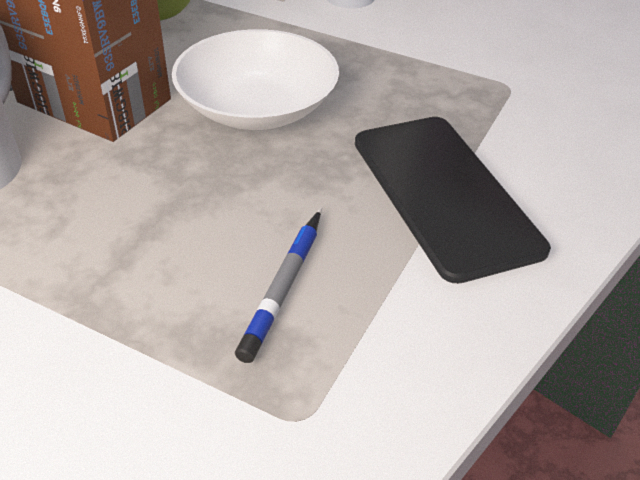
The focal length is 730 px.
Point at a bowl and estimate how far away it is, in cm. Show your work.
Pixel: (255, 77)
Edges: (172, 79), (337, 79)
Span in the image = 337 - 172 = 165 px
True span ≈ 11.8 cm
Depth = focal length * true span / span in the image = 730 * 11.8 / 165 = 52.2 cm
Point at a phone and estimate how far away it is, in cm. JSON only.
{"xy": [450, 200], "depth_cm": 46.8}
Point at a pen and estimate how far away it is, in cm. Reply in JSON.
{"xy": [277, 292], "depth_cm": 40.4}
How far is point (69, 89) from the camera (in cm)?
50.5
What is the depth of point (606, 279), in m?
0.43
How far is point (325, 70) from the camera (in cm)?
55.0
